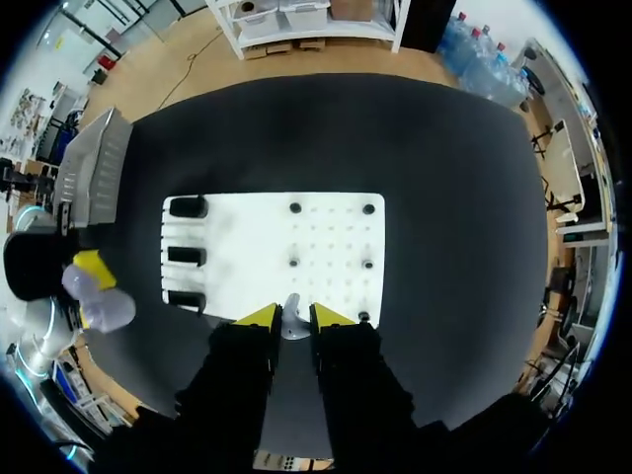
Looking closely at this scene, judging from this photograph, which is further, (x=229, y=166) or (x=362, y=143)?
(x=229, y=166)

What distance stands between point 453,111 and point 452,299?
0.901 feet

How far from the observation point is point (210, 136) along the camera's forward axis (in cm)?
26.4

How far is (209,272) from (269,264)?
8.1 centimetres

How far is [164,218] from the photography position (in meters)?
0.256

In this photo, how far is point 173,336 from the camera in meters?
0.250

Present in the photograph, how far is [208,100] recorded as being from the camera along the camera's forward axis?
0.272 m

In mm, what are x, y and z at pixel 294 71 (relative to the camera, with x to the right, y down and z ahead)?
(-52, -1038, 1078)

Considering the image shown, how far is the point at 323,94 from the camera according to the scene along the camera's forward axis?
0.805 feet

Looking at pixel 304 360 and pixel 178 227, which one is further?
pixel 178 227

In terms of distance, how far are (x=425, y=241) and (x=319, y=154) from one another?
165mm

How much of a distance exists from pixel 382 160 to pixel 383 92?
0.372 feet

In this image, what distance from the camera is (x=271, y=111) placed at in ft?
0.833

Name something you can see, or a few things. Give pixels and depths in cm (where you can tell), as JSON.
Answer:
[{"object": "small pale earbud", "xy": [292, 322]}, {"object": "board", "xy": [247, 237], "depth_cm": 23.8}, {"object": "case", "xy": [102, 305]}]

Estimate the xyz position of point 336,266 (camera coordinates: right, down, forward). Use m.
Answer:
(0.036, 0.039, 0.224)

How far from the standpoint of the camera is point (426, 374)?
203 mm

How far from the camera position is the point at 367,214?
0.731 ft

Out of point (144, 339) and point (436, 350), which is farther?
point (144, 339)
